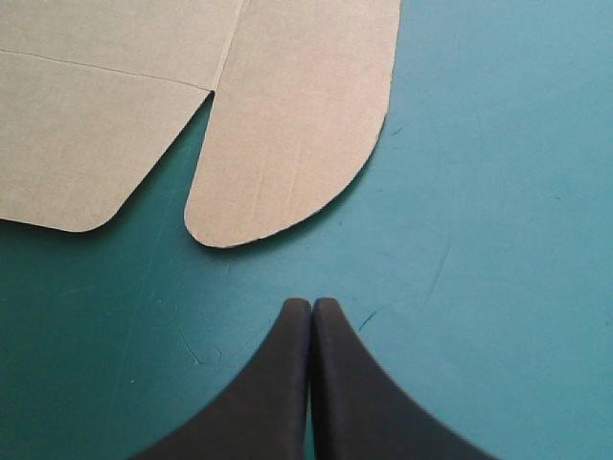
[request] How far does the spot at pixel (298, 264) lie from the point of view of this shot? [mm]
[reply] 230 mm
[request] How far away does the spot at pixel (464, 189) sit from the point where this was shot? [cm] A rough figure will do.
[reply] 24 cm
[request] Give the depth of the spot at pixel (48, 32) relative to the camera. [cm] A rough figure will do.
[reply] 29 cm
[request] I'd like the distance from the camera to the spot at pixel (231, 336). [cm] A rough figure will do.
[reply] 22 cm
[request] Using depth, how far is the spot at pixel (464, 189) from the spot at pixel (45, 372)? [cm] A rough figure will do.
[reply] 22 cm
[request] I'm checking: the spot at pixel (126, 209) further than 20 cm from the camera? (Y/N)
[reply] Y
